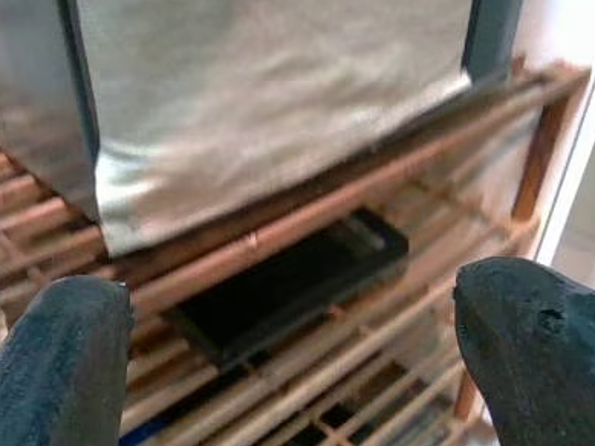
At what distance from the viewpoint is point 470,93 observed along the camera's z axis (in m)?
0.556

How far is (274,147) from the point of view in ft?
1.256

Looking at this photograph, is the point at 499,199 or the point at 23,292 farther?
the point at 499,199

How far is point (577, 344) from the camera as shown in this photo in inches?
2.82

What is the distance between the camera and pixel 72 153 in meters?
0.360

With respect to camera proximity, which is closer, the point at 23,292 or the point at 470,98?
the point at 23,292

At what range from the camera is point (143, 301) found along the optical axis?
0.341 m

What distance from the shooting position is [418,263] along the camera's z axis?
709 mm

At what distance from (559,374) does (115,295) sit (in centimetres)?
6.1

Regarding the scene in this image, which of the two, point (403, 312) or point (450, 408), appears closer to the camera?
point (403, 312)

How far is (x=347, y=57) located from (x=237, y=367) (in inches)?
11.81

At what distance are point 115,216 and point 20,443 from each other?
290 mm

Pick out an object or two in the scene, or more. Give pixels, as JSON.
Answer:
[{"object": "black tray", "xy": [285, 283]}]

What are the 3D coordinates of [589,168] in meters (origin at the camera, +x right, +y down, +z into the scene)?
(0.336, -0.061, 0.738)

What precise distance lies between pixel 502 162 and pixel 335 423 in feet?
1.241

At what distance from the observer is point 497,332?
0.293 ft

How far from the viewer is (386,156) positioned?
49.4cm

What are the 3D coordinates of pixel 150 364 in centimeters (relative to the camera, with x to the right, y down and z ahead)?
(-14.2, 13.7, 57.2)
